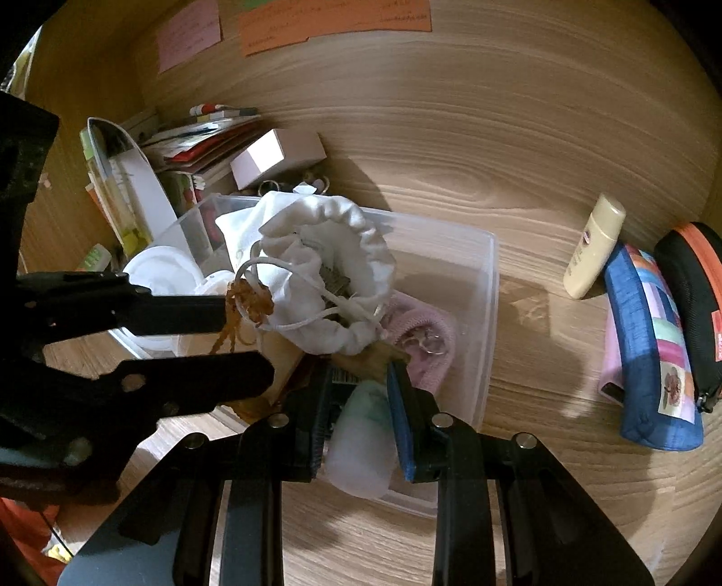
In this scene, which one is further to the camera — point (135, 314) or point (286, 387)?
point (286, 387)

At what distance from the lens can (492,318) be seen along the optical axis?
0.12m

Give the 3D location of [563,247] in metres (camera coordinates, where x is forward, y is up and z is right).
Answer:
(0.225, 0.054, 0.214)

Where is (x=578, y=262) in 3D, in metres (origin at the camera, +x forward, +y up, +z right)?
(0.191, 0.034, 0.200)

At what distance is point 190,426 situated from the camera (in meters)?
0.16

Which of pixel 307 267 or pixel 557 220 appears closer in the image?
pixel 307 267

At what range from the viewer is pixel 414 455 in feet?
0.22

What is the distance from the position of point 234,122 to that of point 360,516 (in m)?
0.34

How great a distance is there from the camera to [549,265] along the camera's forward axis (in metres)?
0.24

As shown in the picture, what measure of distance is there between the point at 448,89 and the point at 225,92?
26.1 cm

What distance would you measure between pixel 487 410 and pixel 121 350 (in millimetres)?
331

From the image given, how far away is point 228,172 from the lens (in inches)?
9.77

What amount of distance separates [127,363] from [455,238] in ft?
0.60

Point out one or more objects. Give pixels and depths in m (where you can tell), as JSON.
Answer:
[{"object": "blue patchwork pencil case", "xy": [650, 352]}, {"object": "cream bottle", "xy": [594, 247]}, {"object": "pink pouch", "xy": [428, 333], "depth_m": 0.167}, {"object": "black-and-orange zip case", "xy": [694, 297]}, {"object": "pale wrapped packet", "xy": [361, 442], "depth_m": 0.087}, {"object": "clear plastic bin", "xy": [489, 288]}]

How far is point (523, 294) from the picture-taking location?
0.717ft

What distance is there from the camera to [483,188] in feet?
0.76

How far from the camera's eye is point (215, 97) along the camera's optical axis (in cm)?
25.3

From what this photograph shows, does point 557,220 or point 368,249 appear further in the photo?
point 557,220
